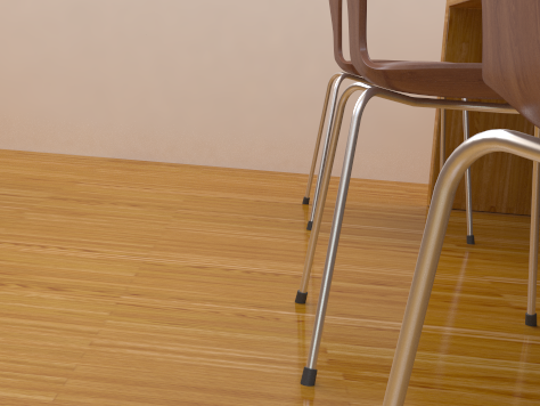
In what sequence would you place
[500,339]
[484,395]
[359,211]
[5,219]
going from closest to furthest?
[484,395] < [500,339] < [5,219] < [359,211]

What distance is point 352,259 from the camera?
2.06 m

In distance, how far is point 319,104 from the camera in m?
3.44

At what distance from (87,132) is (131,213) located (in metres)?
1.17

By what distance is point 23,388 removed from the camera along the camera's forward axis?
1133 mm

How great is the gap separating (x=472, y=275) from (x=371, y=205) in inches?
33.4

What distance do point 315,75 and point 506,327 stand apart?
1.91 m

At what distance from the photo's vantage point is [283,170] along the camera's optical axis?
3.47m

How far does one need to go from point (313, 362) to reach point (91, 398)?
0.93 feet

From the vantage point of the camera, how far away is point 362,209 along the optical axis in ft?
9.06

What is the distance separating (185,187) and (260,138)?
63 cm

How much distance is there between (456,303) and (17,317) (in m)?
0.75

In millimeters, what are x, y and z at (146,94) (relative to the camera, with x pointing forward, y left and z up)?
(3438, 423, 373)

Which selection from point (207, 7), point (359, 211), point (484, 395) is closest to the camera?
point (484, 395)

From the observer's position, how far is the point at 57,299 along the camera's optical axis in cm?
153

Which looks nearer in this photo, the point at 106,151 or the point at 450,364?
the point at 450,364

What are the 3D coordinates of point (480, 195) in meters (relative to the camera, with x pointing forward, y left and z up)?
(2.89, -0.58, 0.02)

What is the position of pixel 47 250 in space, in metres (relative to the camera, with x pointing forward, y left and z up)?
(1.87, 0.42, -0.09)

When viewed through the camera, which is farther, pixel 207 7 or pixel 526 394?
pixel 207 7

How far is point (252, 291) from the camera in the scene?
5.60 feet

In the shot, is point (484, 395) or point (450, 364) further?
point (450, 364)

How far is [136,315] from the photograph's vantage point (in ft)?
4.87

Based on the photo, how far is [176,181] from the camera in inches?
118
